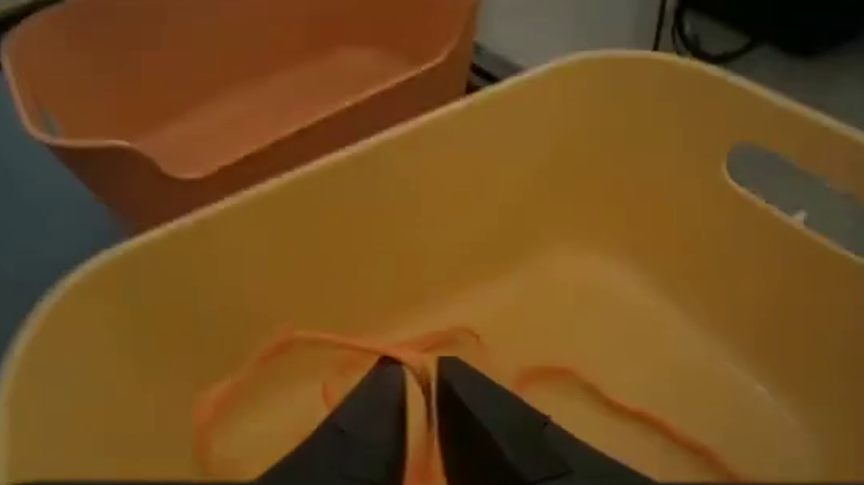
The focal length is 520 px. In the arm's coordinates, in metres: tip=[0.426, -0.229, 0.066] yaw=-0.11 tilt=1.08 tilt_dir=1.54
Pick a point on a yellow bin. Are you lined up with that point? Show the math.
Yellow bin: at (538, 220)
Where the gripper would land if it went straight down: (439, 482)
Error right in the image ≈ 0.045 m
Error up in the image ≈ 0.087 m
Image right, in the arm's axes = (cos(yaw), sin(yaw)) = (cos(-0.11), sin(-0.11)) = (0.994, -0.110)
Image up, in the arm's axes = (-sin(yaw), cos(yaw)) = (0.110, 0.994)
Move = error right · image right + error up · image up = 0.045 · (0.994, -0.110) + 0.087 · (0.110, 0.994) = (0.054, 0.082) m
New position = tip + move = (0.426, -0.229) + (0.054, 0.082) = (0.480, -0.147) m
Length of the move = √(0.054² + 0.082²) = 0.098 m
Lined up (within 0.02 m)? 0.098 ≥ 0.02, so no
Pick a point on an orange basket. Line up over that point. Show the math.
Orange basket: at (185, 96)
Where the gripper would land if it went straight down: (439, 482)
Error right in the image ≈ -0.130 m
Error up in the image ≈ 0.226 m
Image right, in the arm's axes = (cos(yaw), sin(yaw)) = (cos(-0.11), sin(-0.11)) = (0.994, -0.110)
Image up, in the arm's axes = (-sin(yaw), cos(yaw)) = (0.110, 0.994)
Move = error right · image right + error up · image up = -0.130 · (0.994, -0.110) + 0.226 · (0.110, 0.994) = (-0.104, 0.239) m
New position = tip + move = (0.426, -0.229) + (-0.104, 0.239) = (0.322, 0.010) m
Length of the move = √((-0.104)² + 0.239²) = 0.261 m
Lined up to begin with (within 0.02 m)? 0.261 ≥ 0.02, so no
